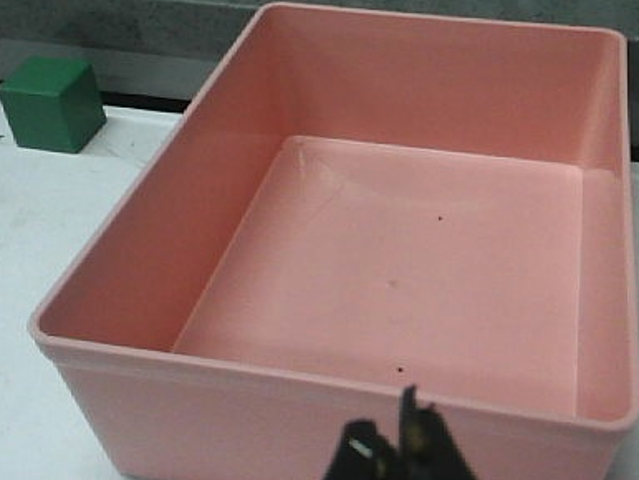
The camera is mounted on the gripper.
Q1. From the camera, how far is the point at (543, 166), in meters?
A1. Approx. 0.563 m

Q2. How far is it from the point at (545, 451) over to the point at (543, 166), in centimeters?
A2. Approx. 30.3 cm

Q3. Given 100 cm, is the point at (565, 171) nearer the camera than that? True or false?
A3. True

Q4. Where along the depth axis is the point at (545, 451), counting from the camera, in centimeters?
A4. Approx. 29.9 cm

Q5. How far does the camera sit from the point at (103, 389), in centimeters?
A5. Approx. 34.4 cm

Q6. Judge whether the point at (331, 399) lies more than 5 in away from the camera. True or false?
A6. True

